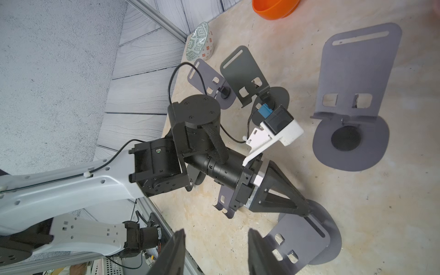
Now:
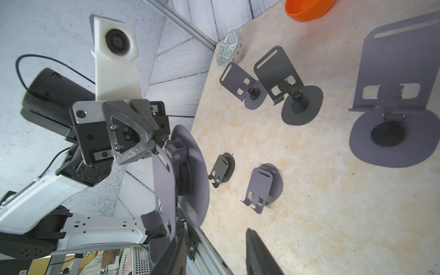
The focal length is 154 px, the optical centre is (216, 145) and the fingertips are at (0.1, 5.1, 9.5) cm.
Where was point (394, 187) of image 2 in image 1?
[351, 190]
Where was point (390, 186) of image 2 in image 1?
[347, 189]
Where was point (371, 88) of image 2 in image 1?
[330, 96]
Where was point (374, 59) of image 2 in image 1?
[333, 67]
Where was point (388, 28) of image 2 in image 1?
[344, 36]
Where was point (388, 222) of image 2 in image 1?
[345, 224]
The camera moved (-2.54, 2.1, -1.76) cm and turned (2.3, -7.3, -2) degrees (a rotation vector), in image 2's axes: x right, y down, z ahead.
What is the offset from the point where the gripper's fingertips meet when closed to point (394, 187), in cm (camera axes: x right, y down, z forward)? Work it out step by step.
In image 1: (351, 190)
Lens distortion: small
With the camera's turn undone = (351, 190) rotated by (-2.3, 7.3, 2) degrees = (391, 209)
Disparity in y = 209 - 187 = 22 px
Pixels from centre = 209 - 145 = 64 px
Depth = (focal length * move down - pixels from centre * move ahead) / disparity = (154 * 2.1 - 64 * (-1.76)) / 22 = (323.4 - (-112.64)) / 22 = 436.04 / 22 = 19.8 cm
Right of the camera ~ 23.0 cm
Down from the camera ~ 4.9 cm
Offset = (right, down, depth) - fingertips = (23.0, 4.9, 19.8) - (0.1, 5.1, 9.5) = (22.9, -0.2, 10.3) cm
Would the fingertips close on that exact spot? no
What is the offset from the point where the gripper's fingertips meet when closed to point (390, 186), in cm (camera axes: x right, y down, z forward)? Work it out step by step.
In image 1: (347, 189)
Lens distortion: small
With the camera's turn undone = (347, 189) rotated by (-2.3, 7.3, 2) degrees = (385, 208)
Disparity in y = 208 - 186 = 22 px
Pixels from centre = 208 - 145 = 63 px
Depth = (focal length * move down - pixels from centre * move ahead) / disparity = (154 * 2.1 - 63 * (-1.76)) / 22 = (323.4 - (-110.88)) / 22 = 434.28 / 22 = 19.7 cm
Right of the camera ~ 22.3 cm
Down from the camera ~ 4.7 cm
Offset = (right, down, depth) - fingertips = (22.3, 4.7, 19.7) - (0.1, 5.1, 9.5) = (22.2, -0.4, 10.2) cm
Would the fingertips close on that exact spot? no
